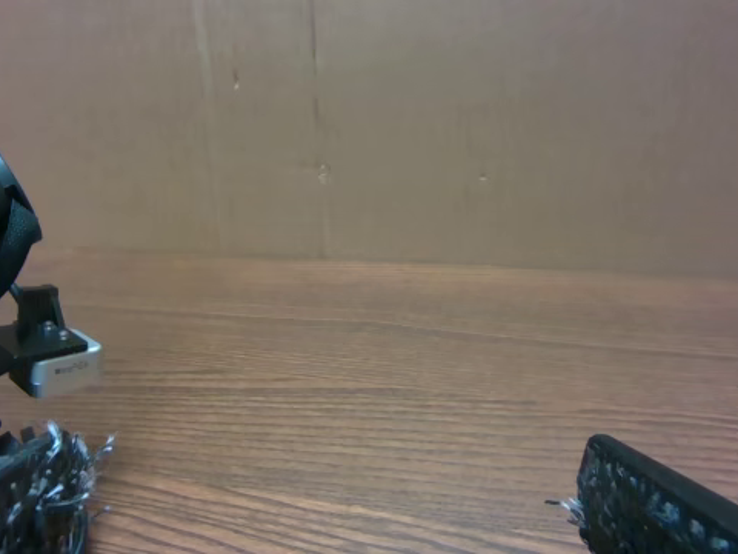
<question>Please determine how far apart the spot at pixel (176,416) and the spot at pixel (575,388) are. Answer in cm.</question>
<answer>Approximately 32 cm</answer>
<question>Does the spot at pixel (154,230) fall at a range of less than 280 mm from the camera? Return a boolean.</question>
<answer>False</answer>
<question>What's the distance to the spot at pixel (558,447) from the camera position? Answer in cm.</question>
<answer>Approximately 35 cm</answer>
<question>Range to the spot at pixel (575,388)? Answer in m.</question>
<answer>Approximately 0.41 m</answer>
